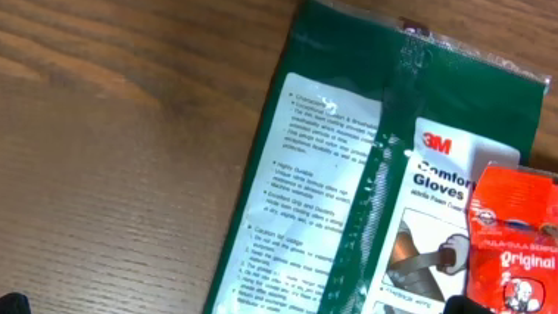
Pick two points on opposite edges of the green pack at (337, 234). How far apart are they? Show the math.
Actual size ≈ 11.6 cm
Opposite edges: (238, 202), (464, 276)
Apparent size = √((464 − 238)² + (276 − 202)²) = 238 px
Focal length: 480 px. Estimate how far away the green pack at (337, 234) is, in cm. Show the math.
Depth = focal length × actual size / apparent size = 480 × 11.6 / 238 = 23.4 cm
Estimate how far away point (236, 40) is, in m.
0.250
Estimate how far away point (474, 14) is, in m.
0.258
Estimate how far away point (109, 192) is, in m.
0.244
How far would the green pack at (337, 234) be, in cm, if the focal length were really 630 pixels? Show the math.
Depth = focal length × actual size / apparent size = 630 × 11.6 / 238 = 30.7 cm
